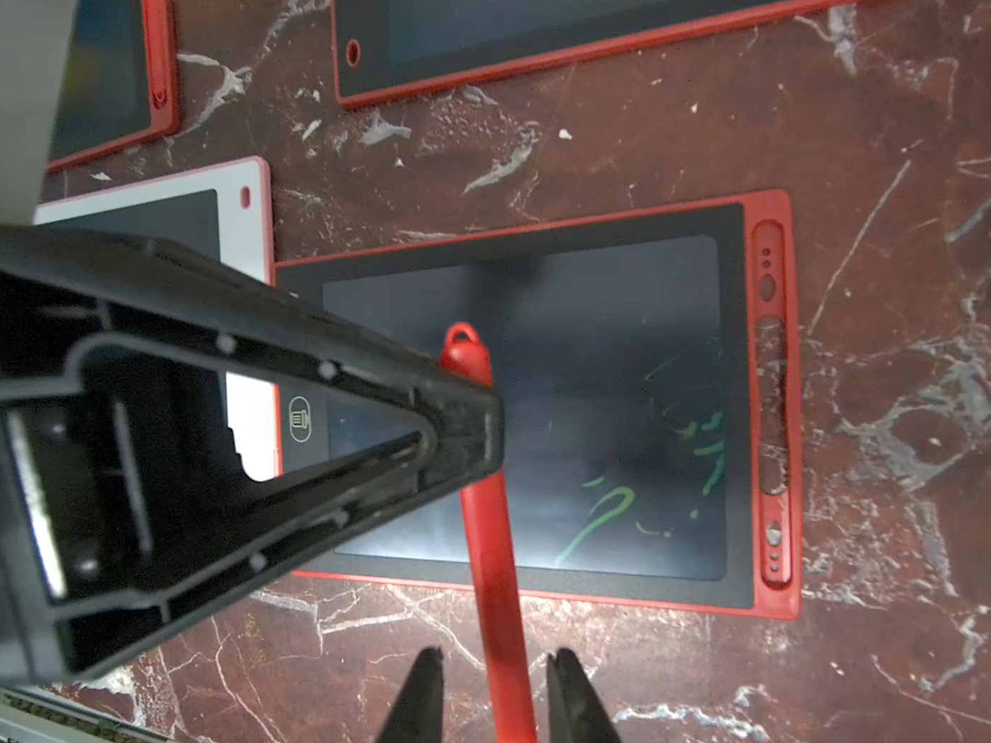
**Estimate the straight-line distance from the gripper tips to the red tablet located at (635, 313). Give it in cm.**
about 13.5 cm

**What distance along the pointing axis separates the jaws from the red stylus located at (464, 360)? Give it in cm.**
about 2.1 cm

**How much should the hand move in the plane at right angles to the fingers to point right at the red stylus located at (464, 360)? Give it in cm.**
0.6 cm left, then 5.4 cm up

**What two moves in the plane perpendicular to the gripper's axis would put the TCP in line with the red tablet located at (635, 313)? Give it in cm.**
5.4 cm right, then 3.2 cm up

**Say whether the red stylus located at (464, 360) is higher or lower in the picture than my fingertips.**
higher

